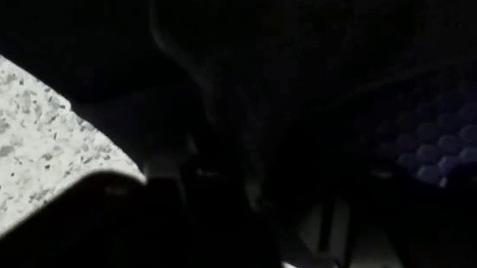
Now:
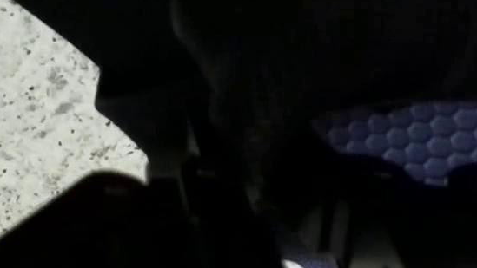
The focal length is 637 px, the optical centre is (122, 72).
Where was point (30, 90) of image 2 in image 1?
out of view
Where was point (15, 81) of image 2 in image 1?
out of view
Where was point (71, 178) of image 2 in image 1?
[9, 222]
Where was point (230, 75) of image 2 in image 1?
moved
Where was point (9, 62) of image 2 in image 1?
out of view
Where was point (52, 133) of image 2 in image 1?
out of view
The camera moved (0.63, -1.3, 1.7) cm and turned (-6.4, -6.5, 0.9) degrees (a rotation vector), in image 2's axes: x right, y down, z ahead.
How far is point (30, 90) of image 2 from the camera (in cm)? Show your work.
Match in image 1: out of view, so can't triangulate
Depth ≈ 30.6 cm
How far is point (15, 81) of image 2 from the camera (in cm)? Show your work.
Match in image 1: out of view, so can't triangulate
Depth ≈ 30.4 cm
